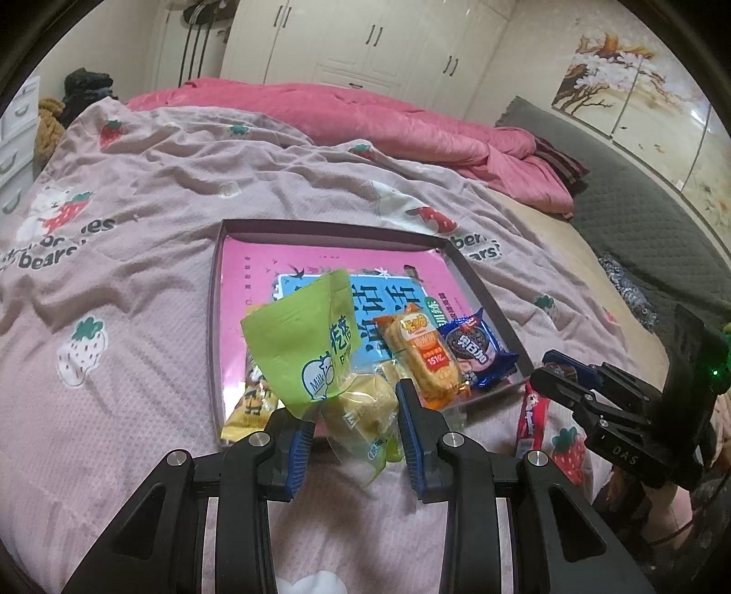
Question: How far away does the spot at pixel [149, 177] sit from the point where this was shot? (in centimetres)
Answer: 26.9

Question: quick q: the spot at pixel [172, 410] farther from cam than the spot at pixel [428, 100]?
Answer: Nope.

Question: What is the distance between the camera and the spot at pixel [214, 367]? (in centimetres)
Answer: 17.2

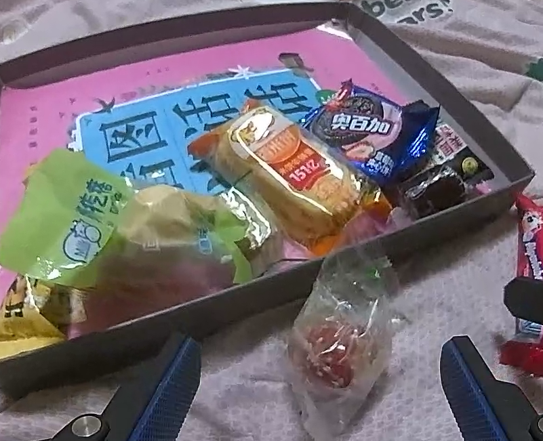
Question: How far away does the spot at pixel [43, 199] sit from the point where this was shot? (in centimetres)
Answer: 13.6

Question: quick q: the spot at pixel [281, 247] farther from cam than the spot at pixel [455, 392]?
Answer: Yep.

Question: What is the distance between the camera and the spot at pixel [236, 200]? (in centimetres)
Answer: 18.4

